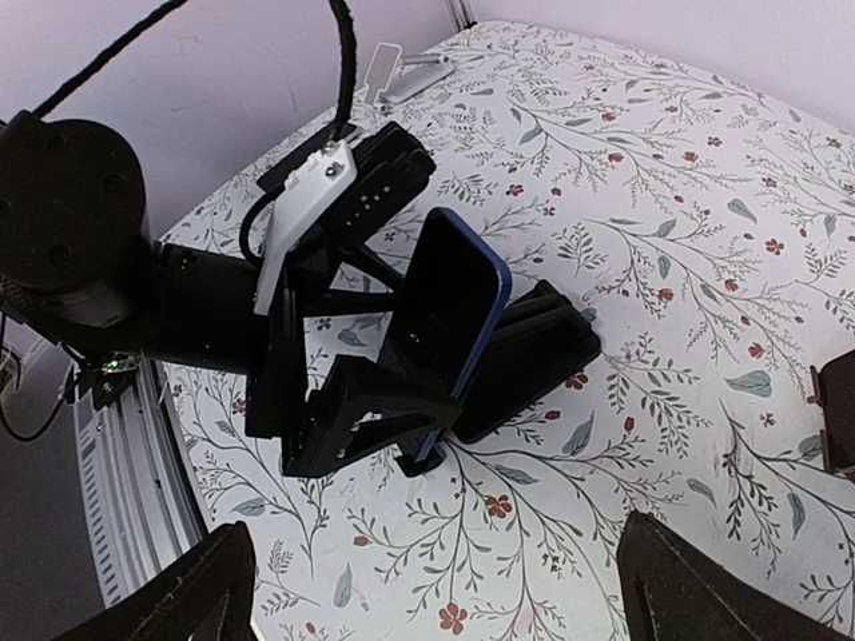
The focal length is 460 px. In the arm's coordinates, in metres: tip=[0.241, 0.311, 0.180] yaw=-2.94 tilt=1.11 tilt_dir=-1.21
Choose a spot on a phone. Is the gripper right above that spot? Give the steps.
Phone: pixel (458, 283)
Going straight down, the gripper lands at: (526, 584)
Offset right in the image ~ -0.005 m
Offset up in the image ~ 0.132 m
Image right, in the arm's axes = (cos(yaw), sin(yaw)) = (cos(-2.94), sin(-2.94)) = (-0.980, -0.200)
Image up, in the arm's axes = (-sin(yaw), cos(yaw)) = (0.200, -0.980)
Move = offset right * image right + offset up * image up = -0.005 * (-0.980, -0.200) + 0.132 * (0.200, -0.980) = (0.031, -0.128) m
Target = tip + move = (0.241, 0.311) + (0.031, -0.128) = (0.272, 0.183) m
Length of the move = sqrt(0.031**2 + (-0.128)**2) = 0.132 m
Lined up (within 0.02 m)? 0.132 >= 0.02, so no
